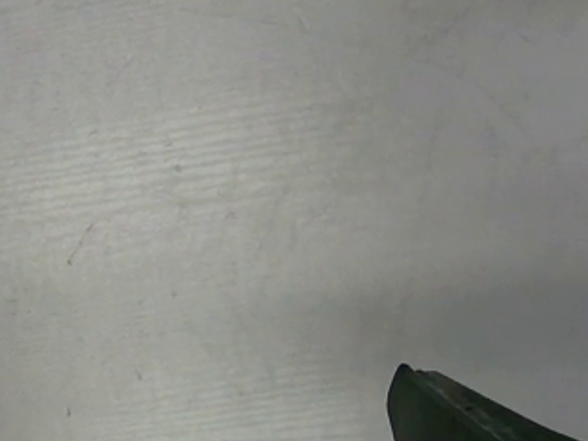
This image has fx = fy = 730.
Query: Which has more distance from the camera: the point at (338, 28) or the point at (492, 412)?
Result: The point at (338, 28)
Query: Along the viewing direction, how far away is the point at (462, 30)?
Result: 11.5 in
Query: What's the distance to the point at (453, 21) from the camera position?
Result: 11.5 in
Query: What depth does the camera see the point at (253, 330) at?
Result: 12.0 in
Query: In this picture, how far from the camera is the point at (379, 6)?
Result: 11.6 in
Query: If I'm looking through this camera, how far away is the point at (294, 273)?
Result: 11.9 in
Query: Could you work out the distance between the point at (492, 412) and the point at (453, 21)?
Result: 8.1 in
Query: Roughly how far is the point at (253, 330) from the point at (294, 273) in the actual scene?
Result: 1.2 in
